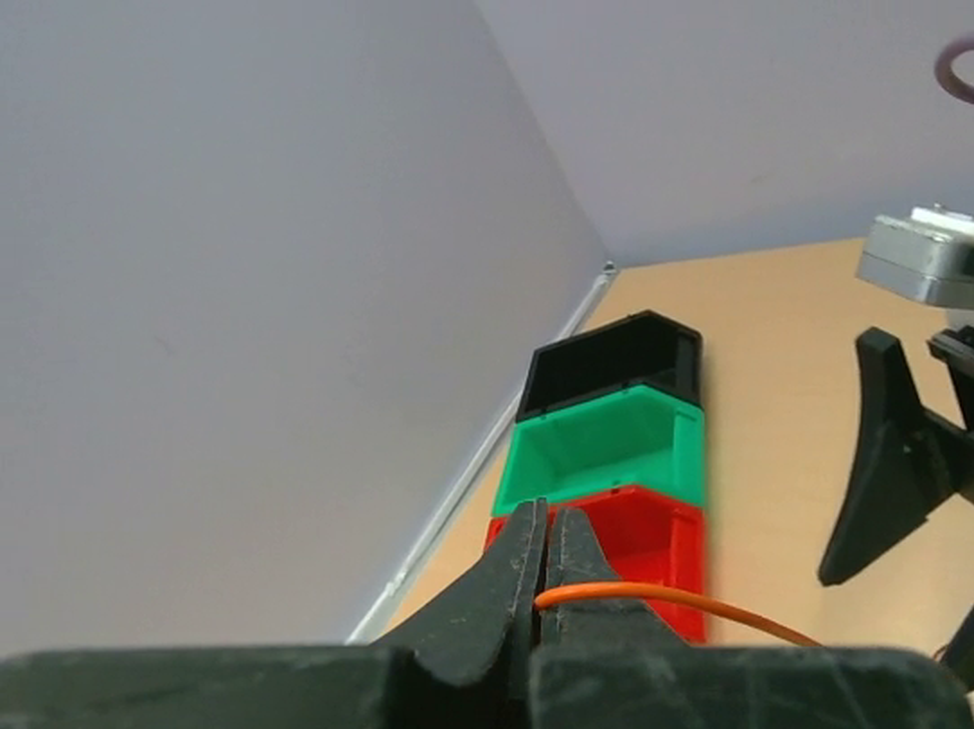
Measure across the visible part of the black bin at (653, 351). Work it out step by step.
Physical size ≈ 18.4 cm
Edge pixels: (528, 371), (700, 355)
Apparent size = sqrt((700 - 528)^2 + (371 - 355)^2) = 173 px
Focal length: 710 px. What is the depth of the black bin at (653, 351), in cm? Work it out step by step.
Distance = focal length * physical size / apparent size = 710 * 18.4 / 173 = 75.5 cm
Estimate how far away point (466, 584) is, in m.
0.10
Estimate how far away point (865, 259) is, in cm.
25.8
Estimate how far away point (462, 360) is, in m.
0.83
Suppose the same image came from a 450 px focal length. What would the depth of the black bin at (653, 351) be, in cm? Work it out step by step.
Distance = focal length * physical size / apparent size = 450 * 18.4 / 173 = 47.9 cm
